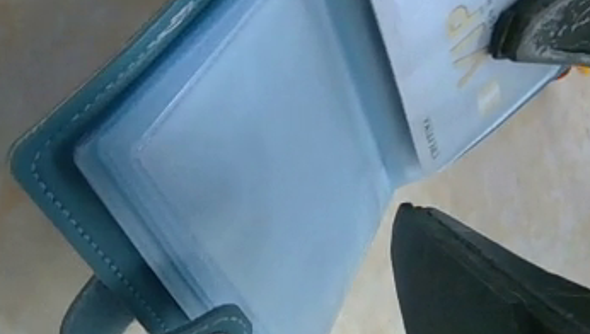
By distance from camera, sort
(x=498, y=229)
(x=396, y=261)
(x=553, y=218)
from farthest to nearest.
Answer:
(x=553, y=218) → (x=498, y=229) → (x=396, y=261)

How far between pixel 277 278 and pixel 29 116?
0.088 metres

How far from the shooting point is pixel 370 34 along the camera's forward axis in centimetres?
17.3

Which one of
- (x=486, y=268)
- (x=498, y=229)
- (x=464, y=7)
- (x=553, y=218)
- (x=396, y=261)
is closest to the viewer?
(x=486, y=268)

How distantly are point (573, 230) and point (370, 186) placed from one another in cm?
29.4

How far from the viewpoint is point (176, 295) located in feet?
0.498

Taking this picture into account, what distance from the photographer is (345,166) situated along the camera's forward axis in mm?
185

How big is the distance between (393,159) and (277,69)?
0.058m

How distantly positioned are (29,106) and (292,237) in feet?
0.288

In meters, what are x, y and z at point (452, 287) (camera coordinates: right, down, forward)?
(0.025, 0.019, 0.125)

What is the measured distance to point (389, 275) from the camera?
325 mm

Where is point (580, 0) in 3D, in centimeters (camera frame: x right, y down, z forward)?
(7.3, -4.3, 20.0)

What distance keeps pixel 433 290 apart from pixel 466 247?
0.037 feet

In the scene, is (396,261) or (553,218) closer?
(396,261)

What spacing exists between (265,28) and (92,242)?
0.179 feet

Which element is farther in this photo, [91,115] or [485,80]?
[485,80]

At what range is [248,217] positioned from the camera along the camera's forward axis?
0.159 meters

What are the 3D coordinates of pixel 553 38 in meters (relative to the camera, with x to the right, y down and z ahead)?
(0.066, -0.034, 0.201)

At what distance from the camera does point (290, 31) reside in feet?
0.504

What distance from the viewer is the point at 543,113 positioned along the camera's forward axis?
434mm

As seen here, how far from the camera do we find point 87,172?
0.128m

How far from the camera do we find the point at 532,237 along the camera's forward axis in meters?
0.417

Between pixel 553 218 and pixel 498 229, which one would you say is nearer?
pixel 498 229
